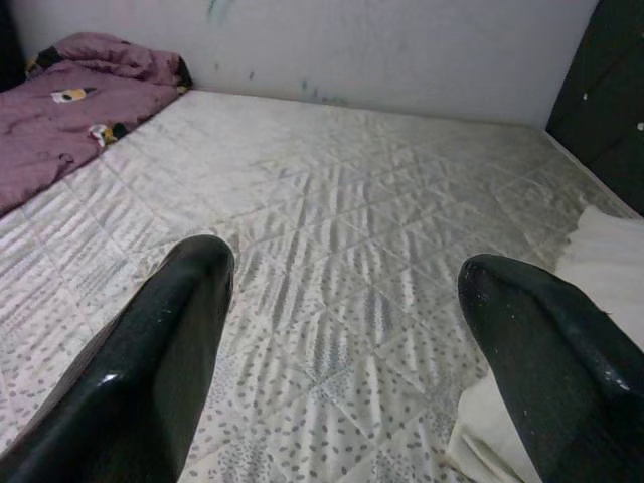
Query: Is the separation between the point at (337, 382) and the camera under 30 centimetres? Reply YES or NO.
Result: NO.
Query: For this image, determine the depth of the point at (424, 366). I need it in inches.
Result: 21.6 inches.
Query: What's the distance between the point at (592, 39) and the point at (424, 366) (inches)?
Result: 47.3 inches.
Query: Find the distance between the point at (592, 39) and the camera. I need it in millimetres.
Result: 1198 millimetres.
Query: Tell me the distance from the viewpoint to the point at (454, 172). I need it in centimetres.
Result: 106.6 centimetres.
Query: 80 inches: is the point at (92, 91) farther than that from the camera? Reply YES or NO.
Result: NO.
